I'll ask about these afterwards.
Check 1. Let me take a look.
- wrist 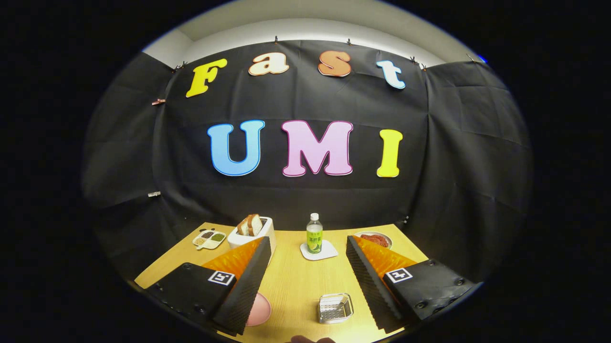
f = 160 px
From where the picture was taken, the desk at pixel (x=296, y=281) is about 41.2 cm away.
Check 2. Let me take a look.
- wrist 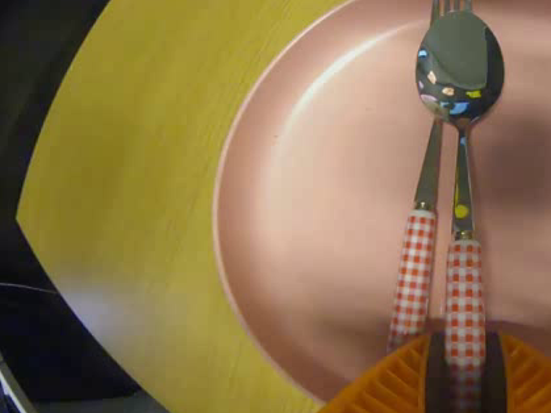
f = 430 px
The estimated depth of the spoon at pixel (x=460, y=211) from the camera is 14.4 cm.
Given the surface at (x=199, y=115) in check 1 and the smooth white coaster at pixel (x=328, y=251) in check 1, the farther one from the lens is the surface at (x=199, y=115) in check 1.
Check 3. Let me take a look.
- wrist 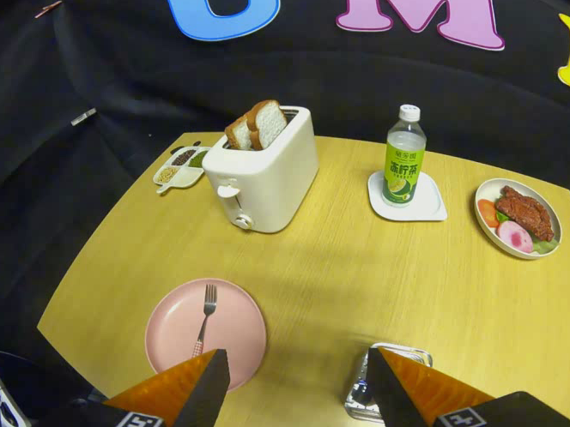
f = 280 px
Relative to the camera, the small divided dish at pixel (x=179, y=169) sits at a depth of 69.6 cm.
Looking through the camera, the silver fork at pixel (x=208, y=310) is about 40.0 cm away.
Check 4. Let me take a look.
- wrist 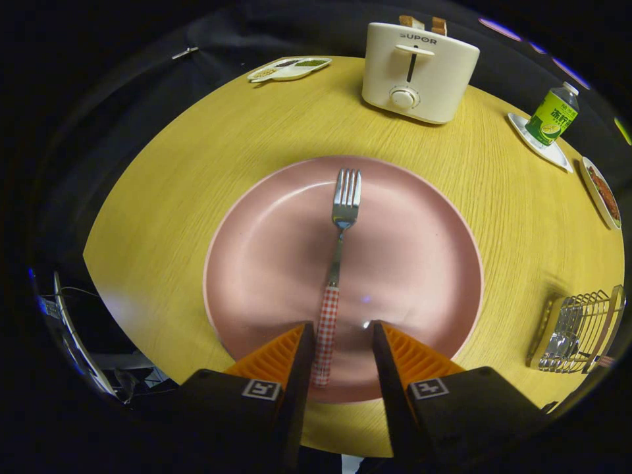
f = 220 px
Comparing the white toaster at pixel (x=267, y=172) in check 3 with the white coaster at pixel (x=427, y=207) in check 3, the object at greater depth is the white coaster.
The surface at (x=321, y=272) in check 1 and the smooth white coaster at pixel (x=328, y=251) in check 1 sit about 12.7 cm from each other.
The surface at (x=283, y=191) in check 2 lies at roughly 19.6 cm from the camera.
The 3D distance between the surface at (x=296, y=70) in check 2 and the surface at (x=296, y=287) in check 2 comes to 10.9 cm.
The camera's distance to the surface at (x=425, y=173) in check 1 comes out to 82.4 cm.
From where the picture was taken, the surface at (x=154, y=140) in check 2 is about 27.6 cm away.
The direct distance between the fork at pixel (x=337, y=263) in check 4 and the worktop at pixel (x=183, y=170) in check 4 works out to 23.6 cm.
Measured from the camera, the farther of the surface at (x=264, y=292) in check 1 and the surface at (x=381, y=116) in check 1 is the surface at (x=381, y=116) in check 1.
